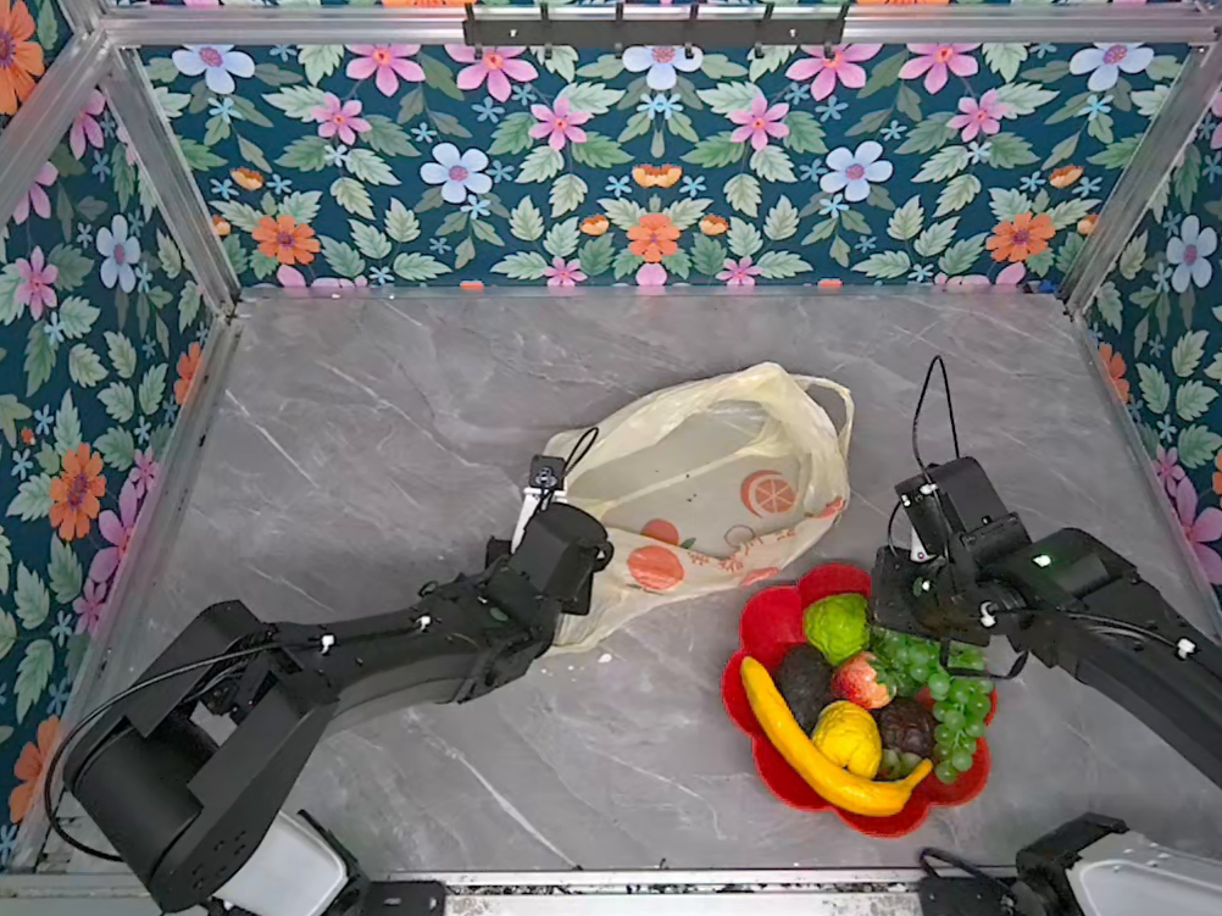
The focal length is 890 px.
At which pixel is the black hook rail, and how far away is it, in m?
(827, 35), 0.943 m
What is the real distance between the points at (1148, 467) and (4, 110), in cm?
131.9
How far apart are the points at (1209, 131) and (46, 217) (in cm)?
125.8
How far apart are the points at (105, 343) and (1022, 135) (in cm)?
110.6
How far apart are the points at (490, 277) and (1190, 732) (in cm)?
96.2
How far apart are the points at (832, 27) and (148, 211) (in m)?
0.833
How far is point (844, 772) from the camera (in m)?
0.786
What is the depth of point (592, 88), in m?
1.035
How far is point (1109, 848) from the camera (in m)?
0.657
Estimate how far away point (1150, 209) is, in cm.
111.7
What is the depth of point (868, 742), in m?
0.805
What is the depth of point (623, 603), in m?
0.921
